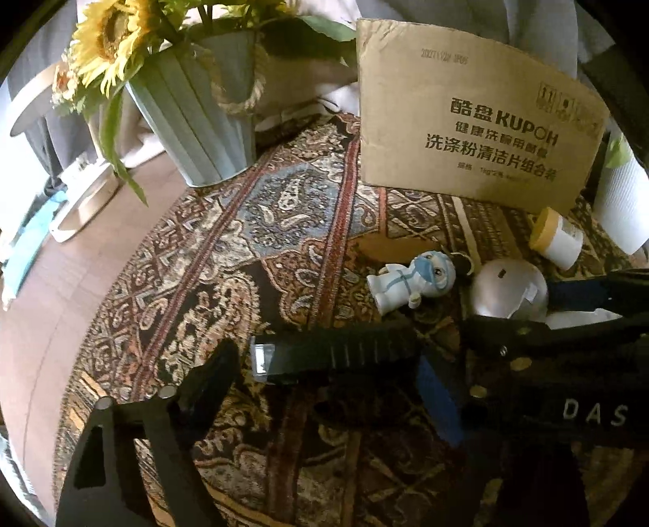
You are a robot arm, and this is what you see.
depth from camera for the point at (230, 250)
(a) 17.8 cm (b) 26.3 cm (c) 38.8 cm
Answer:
a
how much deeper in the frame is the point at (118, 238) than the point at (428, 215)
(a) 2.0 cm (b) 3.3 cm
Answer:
b
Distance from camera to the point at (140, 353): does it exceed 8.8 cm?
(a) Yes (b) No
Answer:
a
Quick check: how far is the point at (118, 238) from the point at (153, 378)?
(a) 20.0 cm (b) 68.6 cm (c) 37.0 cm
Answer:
a
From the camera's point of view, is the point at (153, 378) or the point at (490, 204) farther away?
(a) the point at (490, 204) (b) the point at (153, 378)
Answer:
a
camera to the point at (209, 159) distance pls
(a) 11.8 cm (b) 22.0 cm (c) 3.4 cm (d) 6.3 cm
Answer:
b
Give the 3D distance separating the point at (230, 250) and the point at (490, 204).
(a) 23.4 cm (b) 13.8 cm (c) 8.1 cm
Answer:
a
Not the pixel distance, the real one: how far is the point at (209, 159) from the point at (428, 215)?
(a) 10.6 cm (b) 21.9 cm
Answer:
b
